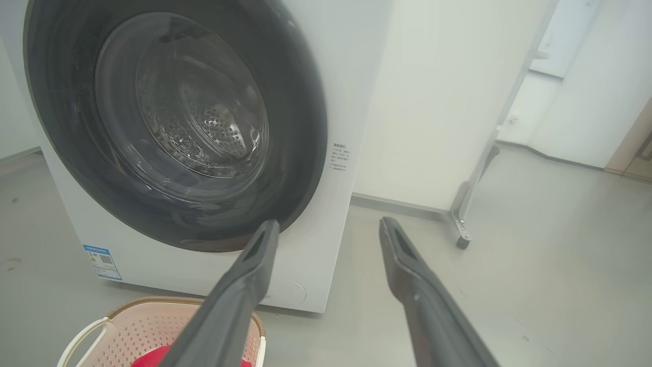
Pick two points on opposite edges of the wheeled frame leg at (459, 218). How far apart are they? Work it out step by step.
True size ≈ 25.9 cm
Opposite edges: (459, 189), (461, 249)
Size in the image = √((461 − 459)² + (249 − 189)²) = 60 px
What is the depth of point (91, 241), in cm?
52.7
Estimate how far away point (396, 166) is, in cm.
101.6
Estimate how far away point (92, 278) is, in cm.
61.6
